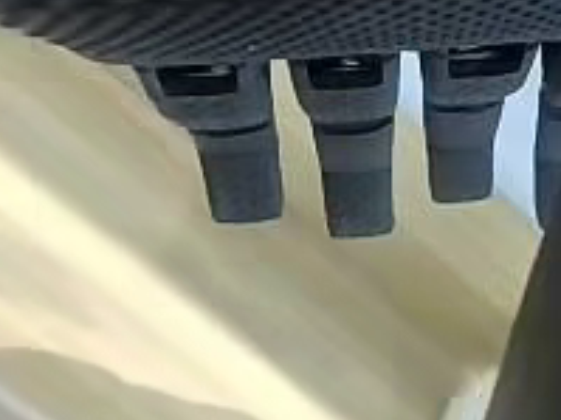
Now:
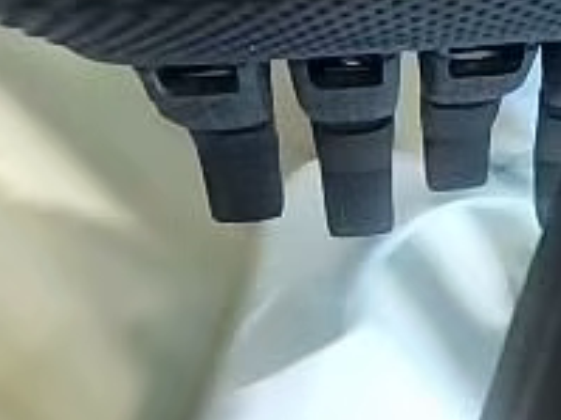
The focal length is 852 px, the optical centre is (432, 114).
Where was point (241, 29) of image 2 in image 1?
on the gripper
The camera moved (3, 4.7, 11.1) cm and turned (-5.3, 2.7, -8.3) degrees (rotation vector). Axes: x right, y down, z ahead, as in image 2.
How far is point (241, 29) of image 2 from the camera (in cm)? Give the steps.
Match in image 1: it moves with the camera, so can't triangulate
Estimated depth ≈ 9.0 cm
